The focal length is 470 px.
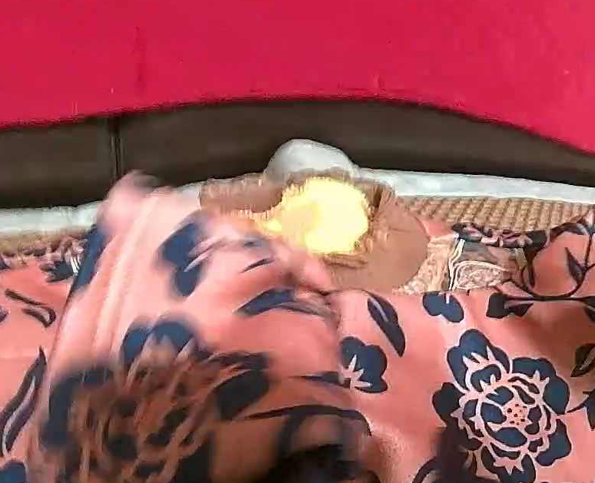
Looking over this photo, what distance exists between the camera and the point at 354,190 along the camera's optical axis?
0.921ft

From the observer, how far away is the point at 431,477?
15.8cm

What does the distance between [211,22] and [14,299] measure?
246mm

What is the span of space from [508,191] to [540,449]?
0.273 m

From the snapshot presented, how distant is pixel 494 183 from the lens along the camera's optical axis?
0.402 meters

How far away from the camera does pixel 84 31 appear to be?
1.066 feet

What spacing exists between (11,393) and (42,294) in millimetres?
60

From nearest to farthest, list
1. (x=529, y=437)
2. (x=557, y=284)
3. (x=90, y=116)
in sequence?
(x=529, y=437)
(x=557, y=284)
(x=90, y=116)

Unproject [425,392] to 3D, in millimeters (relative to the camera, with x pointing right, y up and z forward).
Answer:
(54, -64, 191)

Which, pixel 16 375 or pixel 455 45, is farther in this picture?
pixel 455 45

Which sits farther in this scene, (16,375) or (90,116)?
(90,116)

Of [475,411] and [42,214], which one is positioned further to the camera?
[42,214]

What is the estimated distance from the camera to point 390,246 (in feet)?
0.838

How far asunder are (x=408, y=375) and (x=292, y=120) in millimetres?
250

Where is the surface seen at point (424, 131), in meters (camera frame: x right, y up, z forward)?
(0.109, 0.100, 0.402)

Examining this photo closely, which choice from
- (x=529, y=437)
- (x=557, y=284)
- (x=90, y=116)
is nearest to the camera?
(x=529, y=437)

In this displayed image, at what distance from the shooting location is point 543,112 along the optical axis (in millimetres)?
407

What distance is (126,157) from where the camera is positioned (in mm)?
372

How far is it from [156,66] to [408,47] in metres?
0.205

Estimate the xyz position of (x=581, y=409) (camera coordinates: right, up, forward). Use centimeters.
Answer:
(13.1, -7.6, 18.2)

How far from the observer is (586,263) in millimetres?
210

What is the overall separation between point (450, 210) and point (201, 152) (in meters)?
0.203

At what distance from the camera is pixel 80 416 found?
13.6cm
